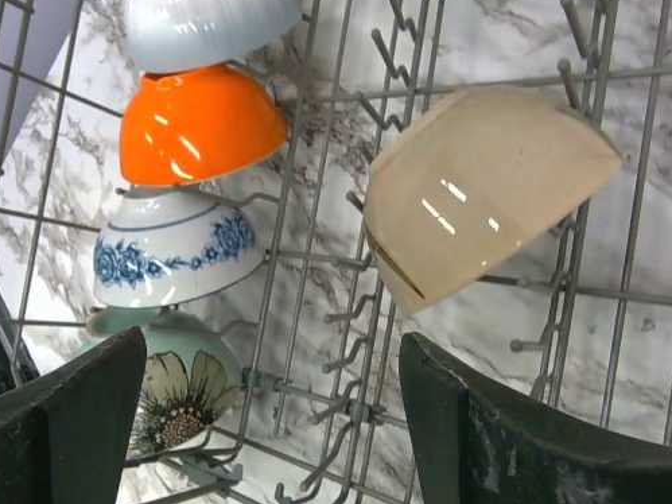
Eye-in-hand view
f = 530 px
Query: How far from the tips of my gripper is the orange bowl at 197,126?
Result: Estimated at 0.204 meters.
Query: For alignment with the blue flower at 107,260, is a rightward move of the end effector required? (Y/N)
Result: N
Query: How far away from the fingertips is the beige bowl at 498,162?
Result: Looks like 0.112 meters.
